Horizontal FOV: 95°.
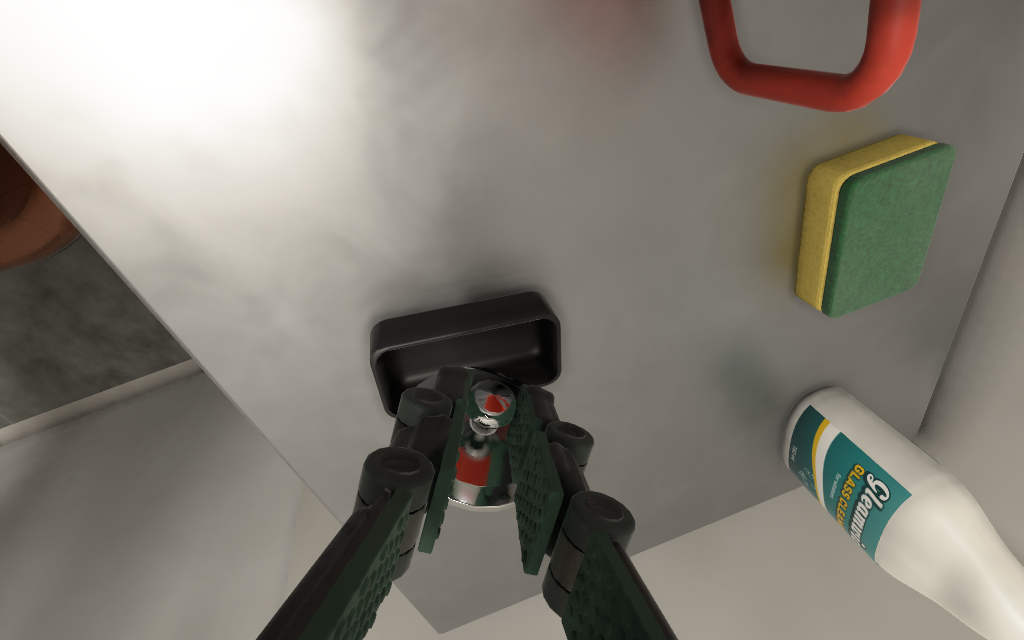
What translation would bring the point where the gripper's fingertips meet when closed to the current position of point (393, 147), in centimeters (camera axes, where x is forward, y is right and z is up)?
(4.4, -4.5, 11.6)

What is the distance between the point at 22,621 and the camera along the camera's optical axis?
72.8cm

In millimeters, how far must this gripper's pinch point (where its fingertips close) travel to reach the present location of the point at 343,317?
123

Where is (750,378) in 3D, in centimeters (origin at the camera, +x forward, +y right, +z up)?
(36.0, 18.3, -4.5)

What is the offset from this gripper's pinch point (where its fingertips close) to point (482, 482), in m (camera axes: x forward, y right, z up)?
(0.009, -0.003, -0.022)

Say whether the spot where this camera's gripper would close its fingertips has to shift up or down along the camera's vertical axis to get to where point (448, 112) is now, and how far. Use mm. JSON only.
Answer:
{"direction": "up", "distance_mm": 130}

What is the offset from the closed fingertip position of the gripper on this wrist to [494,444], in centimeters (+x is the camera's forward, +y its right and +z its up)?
(2.1, 0.1, -1.1)

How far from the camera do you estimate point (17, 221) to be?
2.510ft

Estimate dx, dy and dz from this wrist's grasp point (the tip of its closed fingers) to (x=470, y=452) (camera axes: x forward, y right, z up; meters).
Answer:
(0.016, -0.008, -0.013)

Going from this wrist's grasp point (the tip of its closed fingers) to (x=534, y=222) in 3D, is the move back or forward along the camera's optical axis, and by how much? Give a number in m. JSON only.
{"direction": "forward", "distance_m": 0.081}

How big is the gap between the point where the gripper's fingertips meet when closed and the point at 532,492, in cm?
4.3

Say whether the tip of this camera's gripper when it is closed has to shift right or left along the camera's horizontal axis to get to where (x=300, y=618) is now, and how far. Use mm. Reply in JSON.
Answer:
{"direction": "left", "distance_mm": 21}

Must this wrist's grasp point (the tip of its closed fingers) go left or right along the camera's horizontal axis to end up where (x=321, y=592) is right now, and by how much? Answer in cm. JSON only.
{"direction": "left", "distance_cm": 2.0}

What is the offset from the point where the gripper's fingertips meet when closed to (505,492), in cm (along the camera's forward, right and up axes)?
(1.0, 0.5, -2.6)

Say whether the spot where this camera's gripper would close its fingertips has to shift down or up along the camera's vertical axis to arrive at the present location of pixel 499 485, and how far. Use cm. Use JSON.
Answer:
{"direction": "down", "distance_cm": 2.4}

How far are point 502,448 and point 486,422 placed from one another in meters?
0.018

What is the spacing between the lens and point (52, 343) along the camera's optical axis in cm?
107.4

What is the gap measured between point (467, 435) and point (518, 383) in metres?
0.040

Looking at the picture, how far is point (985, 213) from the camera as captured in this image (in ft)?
1.074

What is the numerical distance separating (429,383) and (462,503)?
54 millimetres
